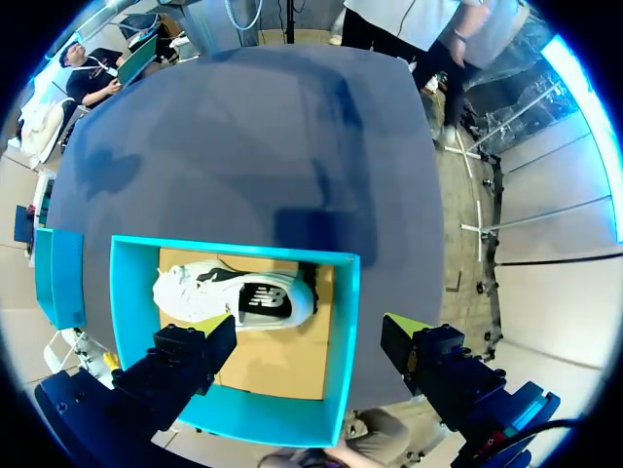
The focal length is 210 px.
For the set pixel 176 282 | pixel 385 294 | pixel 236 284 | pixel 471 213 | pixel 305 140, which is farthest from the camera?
pixel 471 213

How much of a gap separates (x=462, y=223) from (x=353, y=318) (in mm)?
1444

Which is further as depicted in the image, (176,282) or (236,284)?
(176,282)

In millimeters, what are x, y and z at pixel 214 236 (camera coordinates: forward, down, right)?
(359, -4, -179)

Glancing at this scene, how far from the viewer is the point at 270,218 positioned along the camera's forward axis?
1.199 feet

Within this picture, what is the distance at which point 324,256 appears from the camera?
221 mm

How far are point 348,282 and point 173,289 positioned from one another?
26.5 cm

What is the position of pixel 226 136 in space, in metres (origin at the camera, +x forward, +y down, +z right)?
(0.384, -0.221, -0.182)

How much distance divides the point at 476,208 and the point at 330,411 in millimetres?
1666

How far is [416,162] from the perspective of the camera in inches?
15.33

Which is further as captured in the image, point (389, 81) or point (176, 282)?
point (389, 81)

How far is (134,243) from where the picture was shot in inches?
9.06

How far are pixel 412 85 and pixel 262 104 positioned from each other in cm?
43.3

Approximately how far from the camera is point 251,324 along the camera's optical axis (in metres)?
0.266

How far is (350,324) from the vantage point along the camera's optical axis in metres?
0.213

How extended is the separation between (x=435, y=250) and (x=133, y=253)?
0.583m

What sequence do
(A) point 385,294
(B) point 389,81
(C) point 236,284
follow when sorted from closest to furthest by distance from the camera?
(C) point 236,284 → (A) point 385,294 → (B) point 389,81

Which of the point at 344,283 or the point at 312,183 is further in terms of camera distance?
the point at 312,183

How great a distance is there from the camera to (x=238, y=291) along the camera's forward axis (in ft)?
0.798

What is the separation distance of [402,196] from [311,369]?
378mm

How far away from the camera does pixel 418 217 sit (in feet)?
1.229

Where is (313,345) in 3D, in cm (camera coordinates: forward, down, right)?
(33.7, 19.3, 0.7)

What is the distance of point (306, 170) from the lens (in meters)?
0.378
